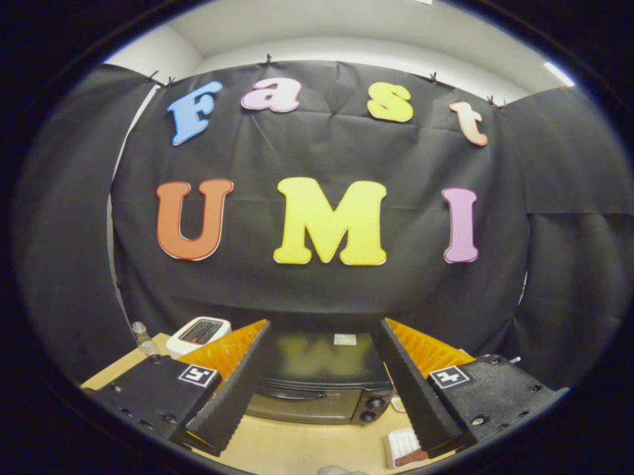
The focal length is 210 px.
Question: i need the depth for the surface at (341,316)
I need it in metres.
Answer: 0.63 metres

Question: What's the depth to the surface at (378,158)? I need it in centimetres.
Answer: 67 centimetres

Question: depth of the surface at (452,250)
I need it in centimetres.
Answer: 62 centimetres

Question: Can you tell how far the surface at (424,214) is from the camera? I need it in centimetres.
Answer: 65 centimetres

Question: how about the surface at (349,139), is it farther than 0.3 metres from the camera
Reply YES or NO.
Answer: YES

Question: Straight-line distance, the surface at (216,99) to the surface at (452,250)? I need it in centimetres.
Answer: 118 centimetres

